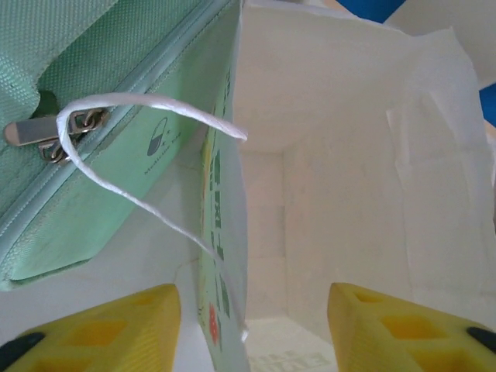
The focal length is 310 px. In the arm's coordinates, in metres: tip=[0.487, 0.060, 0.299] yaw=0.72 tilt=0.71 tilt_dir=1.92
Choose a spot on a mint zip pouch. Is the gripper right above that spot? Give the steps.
Mint zip pouch: pixel (78, 194)
Where the gripper would land: (183, 262)
Offset right in the image ~ -0.069 m
Offset up in the image ~ 0.042 m
Image right, in the arm's axes = (cos(yaw), sin(yaw)) = (cos(0.72), sin(0.72)) = (0.752, 0.659)
Image up, in the arm's axes = (-sin(yaw), cos(yaw)) = (-0.659, 0.752)
Move = offset right * image right + offset up * image up = -0.069 * (0.752, 0.659) + 0.042 * (-0.659, 0.752) = (-0.080, -0.014) m
New position = tip + move = (0.487, 0.060) + (-0.080, -0.014) = (0.407, 0.046) m
Length of the move = sqrt((-0.080)**2 + (-0.014)**2) = 0.081 m
Lined up (within 0.02 m)? 0.081 >= 0.02, so no
